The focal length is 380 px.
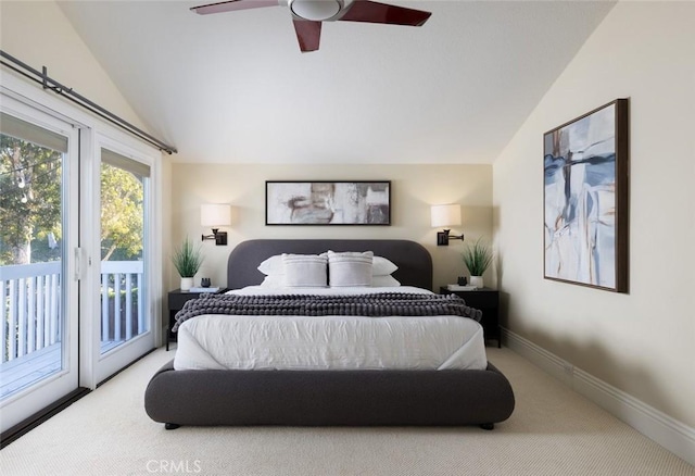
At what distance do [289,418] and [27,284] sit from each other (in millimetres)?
1911

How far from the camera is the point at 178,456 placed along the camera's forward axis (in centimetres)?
202

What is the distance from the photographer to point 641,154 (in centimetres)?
232

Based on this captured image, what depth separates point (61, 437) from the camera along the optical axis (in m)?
2.21

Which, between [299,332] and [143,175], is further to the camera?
[143,175]

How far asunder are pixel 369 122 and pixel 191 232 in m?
2.41

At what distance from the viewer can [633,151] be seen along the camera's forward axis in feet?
7.80

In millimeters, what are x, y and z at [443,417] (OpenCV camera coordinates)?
(562, 1051, 2234)

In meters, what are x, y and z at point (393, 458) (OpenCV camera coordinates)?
(0.24, 1.16, 2.01)

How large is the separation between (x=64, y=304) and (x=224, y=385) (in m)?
1.48

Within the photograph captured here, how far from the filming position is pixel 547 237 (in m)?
3.29

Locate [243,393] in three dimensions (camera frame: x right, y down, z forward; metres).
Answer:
(-0.60, 0.90, 2.21)

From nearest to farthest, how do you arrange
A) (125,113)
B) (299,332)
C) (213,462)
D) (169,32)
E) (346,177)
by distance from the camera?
(213,462) < (299,332) < (169,32) < (125,113) < (346,177)

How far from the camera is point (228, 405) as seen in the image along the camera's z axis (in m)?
2.21

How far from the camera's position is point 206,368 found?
2.29 m

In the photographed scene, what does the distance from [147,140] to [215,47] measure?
4.57ft

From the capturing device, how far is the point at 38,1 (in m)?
2.44

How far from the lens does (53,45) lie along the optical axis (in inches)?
101

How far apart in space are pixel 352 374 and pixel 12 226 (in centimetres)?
223

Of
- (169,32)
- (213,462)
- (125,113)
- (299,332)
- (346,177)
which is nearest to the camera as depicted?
(213,462)

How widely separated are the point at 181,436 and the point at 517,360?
296 cm

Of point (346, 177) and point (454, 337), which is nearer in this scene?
point (454, 337)

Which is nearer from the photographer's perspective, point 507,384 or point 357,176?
point 507,384
